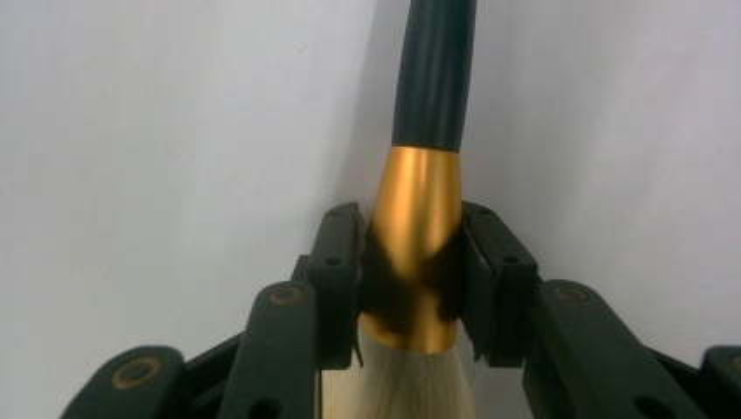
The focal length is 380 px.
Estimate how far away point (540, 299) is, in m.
0.065
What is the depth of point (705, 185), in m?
0.108
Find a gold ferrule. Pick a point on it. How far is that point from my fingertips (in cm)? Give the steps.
Where the fingertips would meet: at (403, 235), depth ≈ 11.4 cm
Gold ferrule: at (413, 266), depth ≈ 7.7 cm
Forward = object depth − fingertip depth = 7.7 − 11.4 = -3.7 cm
Right of the fingertips ≈ -0.1 cm
Down from the fingertips ≈ 0.4 cm
Distance = √(forward² + right² + down²) = √((-3.7)² + (-0.1)² + 0.4²) = 3.7 cm
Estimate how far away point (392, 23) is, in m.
0.099
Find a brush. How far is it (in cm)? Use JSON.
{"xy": [408, 384], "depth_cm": 7.5}
